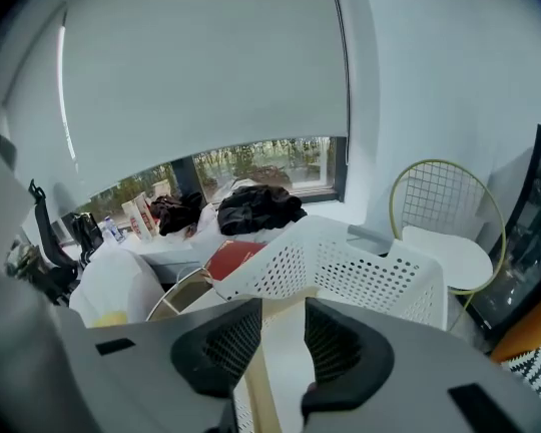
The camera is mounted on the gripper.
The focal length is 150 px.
the camera and the spot at (339, 90) less than 1 meter apart?
1: No
2: Yes

2

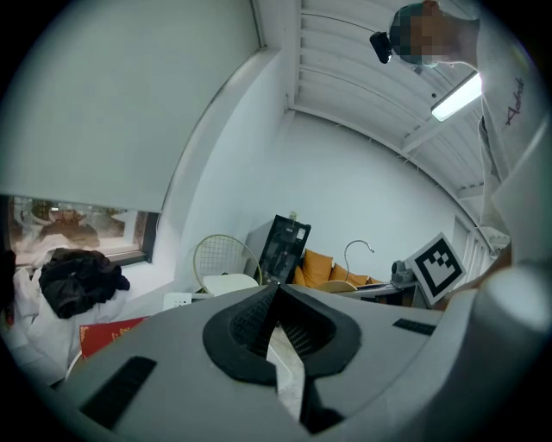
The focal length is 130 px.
the camera and the spot at (343, 279) less than 0.6 meters apart?
1: No
2: Yes

1

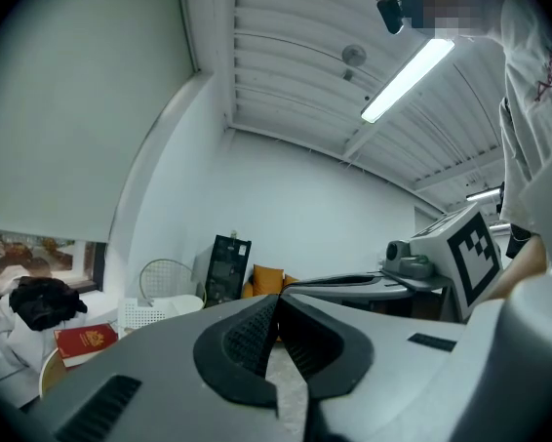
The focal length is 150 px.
the camera and the spot at (293, 349) less than 0.2 meters apart?
1: Yes
2: No

1

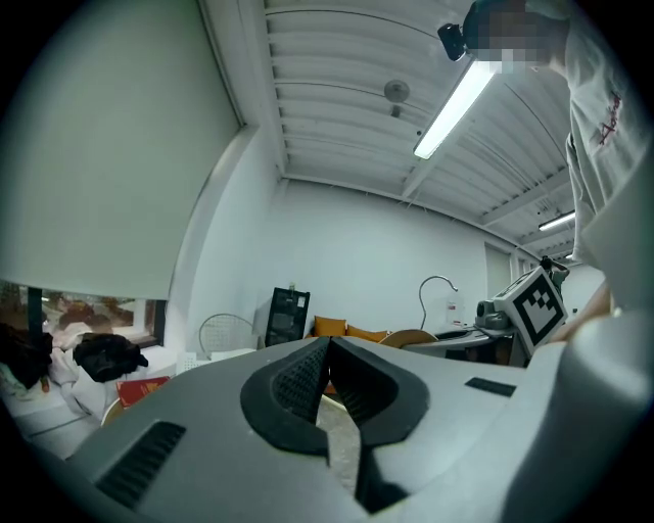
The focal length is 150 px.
the camera and the spot at (462, 244) less than 4 meters apart?
1: Yes
2: No

1

